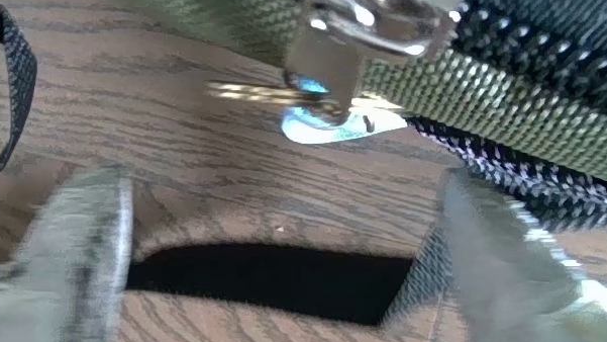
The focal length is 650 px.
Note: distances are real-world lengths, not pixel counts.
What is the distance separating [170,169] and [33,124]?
0.057m

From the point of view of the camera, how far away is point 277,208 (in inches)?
8.92

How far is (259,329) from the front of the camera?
237 millimetres

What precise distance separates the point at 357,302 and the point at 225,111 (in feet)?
0.263

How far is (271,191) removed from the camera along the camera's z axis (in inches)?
8.90

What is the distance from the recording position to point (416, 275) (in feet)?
0.729

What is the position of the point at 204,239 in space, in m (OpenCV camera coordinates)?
(-0.037, 0.025, 0.234)

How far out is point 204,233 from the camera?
23.4cm

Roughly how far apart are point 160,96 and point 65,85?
3.7 cm

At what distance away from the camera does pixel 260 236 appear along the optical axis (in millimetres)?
230

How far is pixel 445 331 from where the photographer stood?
225 millimetres

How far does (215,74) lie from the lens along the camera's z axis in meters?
0.224

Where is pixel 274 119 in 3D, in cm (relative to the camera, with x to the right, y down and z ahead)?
(-1.1, -1.7, 22.2)

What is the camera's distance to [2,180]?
0.245 meters

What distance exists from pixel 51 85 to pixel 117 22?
36 mm

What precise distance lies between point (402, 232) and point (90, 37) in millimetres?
128

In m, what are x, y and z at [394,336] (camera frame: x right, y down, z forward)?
(0.031, 0.058, 0.228)
